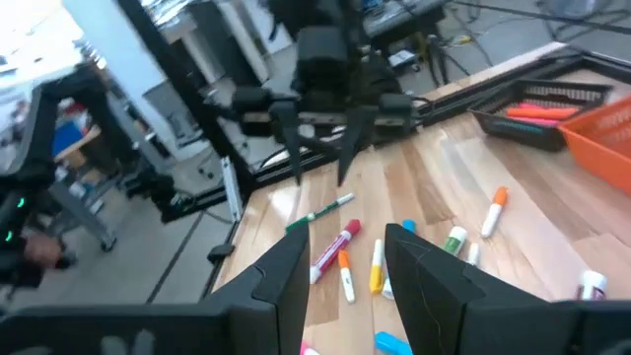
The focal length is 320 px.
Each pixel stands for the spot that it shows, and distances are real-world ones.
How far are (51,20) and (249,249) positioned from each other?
4.743 metres

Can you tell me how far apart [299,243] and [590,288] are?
31.3 centimetres

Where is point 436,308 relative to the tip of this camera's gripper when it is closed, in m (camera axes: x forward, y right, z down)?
(-0.040, 0.016, 0.010)

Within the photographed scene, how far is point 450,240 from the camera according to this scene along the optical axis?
1.245 ft

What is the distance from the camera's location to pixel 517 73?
644 millimetres

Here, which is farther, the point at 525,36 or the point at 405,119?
the point at 525,36

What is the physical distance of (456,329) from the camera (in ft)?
0.202

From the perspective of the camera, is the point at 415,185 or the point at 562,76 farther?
the point at 562,76

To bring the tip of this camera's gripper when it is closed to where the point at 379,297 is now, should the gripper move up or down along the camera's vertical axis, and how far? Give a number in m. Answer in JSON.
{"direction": "down", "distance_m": 0.122}

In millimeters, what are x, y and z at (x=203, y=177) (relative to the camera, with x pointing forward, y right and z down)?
(3330, -1182, -16)

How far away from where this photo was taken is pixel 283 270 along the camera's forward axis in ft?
0.233

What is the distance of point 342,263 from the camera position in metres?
0.434

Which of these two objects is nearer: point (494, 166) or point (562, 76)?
point (494, 166)

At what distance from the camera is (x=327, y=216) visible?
0.554m

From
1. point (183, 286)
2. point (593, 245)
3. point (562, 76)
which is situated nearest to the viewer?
point (593, 245)

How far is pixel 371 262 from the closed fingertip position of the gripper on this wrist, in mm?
334

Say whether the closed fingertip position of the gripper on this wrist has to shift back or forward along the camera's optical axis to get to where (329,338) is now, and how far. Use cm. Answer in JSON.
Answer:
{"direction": "forward", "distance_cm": 25.0}

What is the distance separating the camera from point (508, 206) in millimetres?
402

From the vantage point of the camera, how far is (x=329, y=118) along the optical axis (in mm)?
338

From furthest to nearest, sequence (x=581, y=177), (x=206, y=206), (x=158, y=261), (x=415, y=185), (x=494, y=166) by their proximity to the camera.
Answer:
(x=158, y=261), (x=206, y=206), (x=415, y=185), (x=494, y=166), (x=581, y=177)

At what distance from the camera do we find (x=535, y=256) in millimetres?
332

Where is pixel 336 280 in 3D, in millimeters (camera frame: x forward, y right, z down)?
(426, 26, 136)

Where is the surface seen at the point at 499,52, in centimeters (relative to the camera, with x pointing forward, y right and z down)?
(287.0, 165.4, -114.0)

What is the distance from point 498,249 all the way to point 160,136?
395.1cm

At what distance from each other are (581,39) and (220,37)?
3.397 meters

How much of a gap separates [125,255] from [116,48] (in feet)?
7.438

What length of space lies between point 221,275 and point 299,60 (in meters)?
0.404
